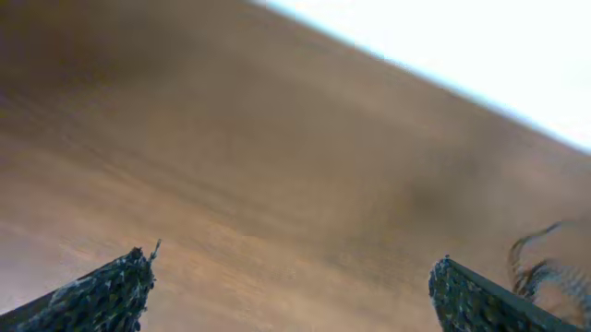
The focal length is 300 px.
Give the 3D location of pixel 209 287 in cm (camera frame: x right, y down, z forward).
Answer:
(-10.6, 14.7, 36.2)

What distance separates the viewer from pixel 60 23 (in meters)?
0.449

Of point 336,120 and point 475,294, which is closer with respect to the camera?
point 475,294

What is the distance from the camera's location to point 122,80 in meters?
0.437

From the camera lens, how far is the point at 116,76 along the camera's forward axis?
438mm

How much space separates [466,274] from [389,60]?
0.565m

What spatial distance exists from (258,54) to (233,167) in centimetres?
21.2

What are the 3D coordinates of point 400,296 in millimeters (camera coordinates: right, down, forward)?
(142, 179, 410)

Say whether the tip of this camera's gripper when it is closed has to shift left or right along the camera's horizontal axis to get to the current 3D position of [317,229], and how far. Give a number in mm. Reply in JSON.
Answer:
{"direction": "right", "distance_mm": 29}

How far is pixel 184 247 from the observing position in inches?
14.65

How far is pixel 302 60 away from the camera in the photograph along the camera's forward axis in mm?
529

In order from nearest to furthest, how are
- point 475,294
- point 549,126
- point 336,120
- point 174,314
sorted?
point 475,294
point 174,314
point 336,120
point 549,126

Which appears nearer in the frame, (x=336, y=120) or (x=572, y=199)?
(x=336, y=120)

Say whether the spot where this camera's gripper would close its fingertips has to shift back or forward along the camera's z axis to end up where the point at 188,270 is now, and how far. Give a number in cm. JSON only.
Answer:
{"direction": "forward", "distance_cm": 26.9}

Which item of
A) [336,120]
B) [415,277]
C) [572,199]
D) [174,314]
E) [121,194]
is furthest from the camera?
[572,199]

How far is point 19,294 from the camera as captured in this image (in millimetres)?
319

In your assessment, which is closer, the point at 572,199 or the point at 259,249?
the point at 259,249

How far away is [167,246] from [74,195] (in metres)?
0.132

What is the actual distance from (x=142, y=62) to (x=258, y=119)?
197mm

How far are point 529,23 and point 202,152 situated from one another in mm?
541

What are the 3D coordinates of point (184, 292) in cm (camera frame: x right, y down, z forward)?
(-13.4, 15.0, 35.4)

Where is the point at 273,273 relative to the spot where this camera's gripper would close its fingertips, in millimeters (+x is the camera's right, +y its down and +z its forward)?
(-29, 104, 289)

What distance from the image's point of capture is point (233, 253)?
38.3 centimetres

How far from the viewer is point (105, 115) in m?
0.412

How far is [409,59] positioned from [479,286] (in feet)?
1.960

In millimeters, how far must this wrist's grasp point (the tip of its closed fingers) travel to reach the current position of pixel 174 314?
316

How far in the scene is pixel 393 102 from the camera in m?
0.540
